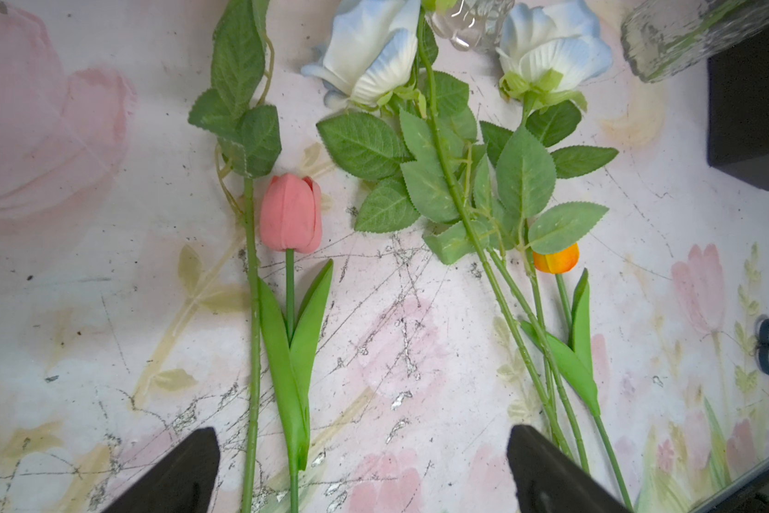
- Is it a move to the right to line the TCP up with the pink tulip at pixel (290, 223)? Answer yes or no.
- No
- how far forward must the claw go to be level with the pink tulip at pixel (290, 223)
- 10.1 centimeters
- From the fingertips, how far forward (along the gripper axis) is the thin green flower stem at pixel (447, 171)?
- 16.0 centimeters
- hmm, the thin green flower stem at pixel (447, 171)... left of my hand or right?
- Right
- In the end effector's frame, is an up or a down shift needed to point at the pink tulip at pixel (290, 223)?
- Up
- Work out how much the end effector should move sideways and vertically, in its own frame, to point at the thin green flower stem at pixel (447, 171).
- 5.9 centimeters to the right; 4.7 centimeters up
